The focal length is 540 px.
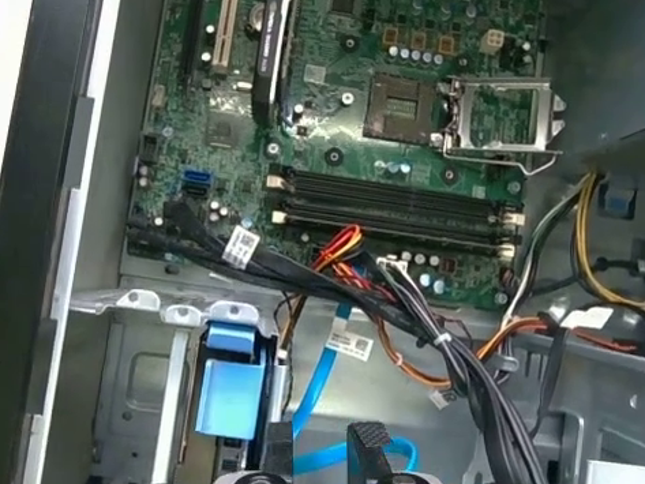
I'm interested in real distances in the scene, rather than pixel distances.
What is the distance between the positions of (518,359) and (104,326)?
0.812 ft

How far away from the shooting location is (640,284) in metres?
0.372

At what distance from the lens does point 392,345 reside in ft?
1.165

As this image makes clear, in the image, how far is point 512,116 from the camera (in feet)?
1.179

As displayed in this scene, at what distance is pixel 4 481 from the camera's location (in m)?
0.166

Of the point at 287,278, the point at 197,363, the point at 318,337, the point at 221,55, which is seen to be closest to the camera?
the point at 197,363

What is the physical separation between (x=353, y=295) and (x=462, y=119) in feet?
0.485

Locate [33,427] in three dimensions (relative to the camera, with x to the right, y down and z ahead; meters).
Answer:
(-0.096, 0.062, 0.174)

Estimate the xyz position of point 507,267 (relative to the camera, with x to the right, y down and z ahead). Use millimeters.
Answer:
(118, 16, 352)

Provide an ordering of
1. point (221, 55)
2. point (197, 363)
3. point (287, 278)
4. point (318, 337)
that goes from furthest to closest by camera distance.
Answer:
1. point (318, 337)
2. point (221, 55)
3. point (287, 278)
4. point (197, 363)

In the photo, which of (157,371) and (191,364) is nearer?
(191,364)

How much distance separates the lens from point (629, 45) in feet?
0.934

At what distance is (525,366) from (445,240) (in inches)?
3.36

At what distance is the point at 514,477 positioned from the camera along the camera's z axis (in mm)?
238

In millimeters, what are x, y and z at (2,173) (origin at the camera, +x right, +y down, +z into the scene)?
(-105, -22, 170)

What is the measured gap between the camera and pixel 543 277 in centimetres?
36.6

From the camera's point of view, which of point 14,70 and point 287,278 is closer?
point 287,278

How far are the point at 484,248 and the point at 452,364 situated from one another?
0.092m

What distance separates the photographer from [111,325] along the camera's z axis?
335mm

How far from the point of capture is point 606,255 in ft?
1.225

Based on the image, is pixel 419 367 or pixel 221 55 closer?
pixel 221 55

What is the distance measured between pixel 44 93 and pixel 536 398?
281mm

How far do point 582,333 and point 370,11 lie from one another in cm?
22.6
